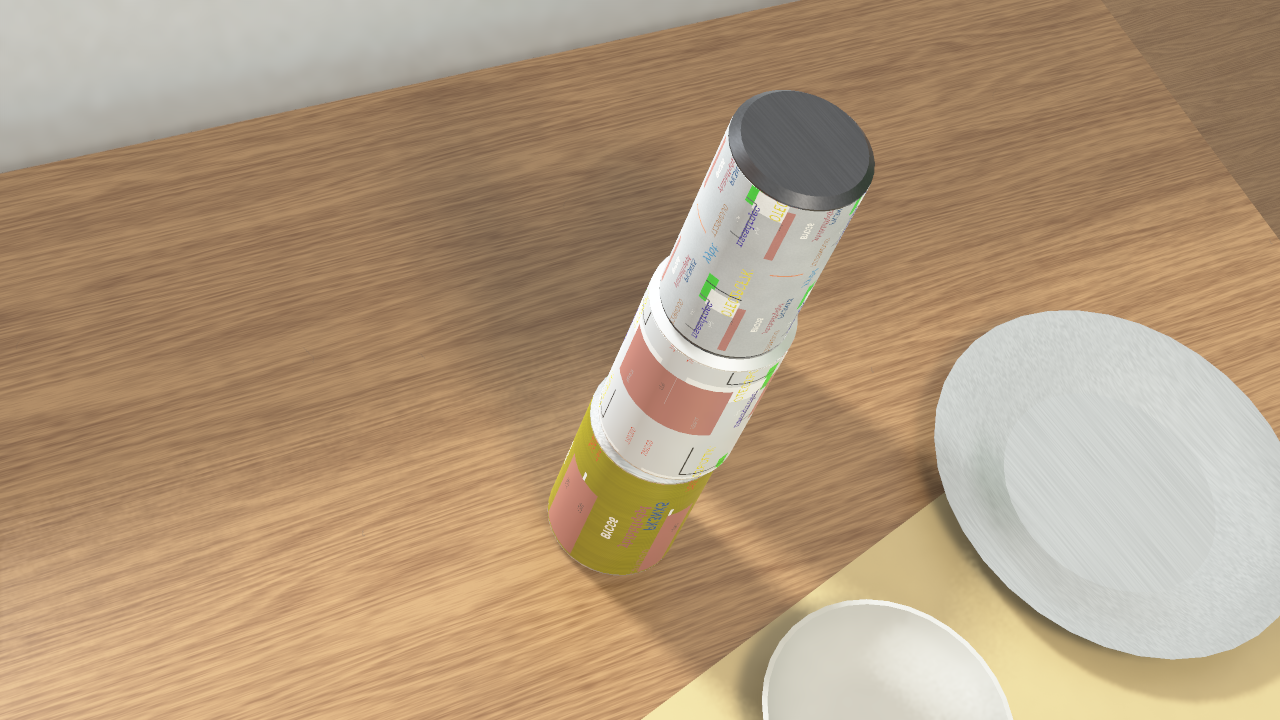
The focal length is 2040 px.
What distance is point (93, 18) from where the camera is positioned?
3.819 feet

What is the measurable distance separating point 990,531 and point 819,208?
39.2cm

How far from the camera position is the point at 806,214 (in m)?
0.863

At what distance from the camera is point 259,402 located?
44.65 inches

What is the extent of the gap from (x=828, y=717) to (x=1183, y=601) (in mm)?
246

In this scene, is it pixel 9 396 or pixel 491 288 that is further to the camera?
pixel 491 288

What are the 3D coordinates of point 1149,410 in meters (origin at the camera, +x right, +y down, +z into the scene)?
(0.321, 0.032, 1.288)

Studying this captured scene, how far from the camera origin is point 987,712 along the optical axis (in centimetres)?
111.7

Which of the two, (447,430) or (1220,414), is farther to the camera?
(1220,414)

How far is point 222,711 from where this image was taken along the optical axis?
1029 millimetres

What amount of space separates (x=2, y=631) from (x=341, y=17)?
44.7cm

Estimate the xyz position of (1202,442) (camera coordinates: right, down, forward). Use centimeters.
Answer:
(35.3, 5.2, 128.2)

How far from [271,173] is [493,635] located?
32.4 cm

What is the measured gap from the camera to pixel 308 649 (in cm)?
106.0

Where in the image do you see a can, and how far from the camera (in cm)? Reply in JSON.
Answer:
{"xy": [765, 222], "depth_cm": 87.1}

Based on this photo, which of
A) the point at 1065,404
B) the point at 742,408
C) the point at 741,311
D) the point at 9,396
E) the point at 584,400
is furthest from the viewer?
the point at 1065,404

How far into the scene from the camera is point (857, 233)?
1318 millimetres

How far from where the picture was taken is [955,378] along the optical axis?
4.074 ft
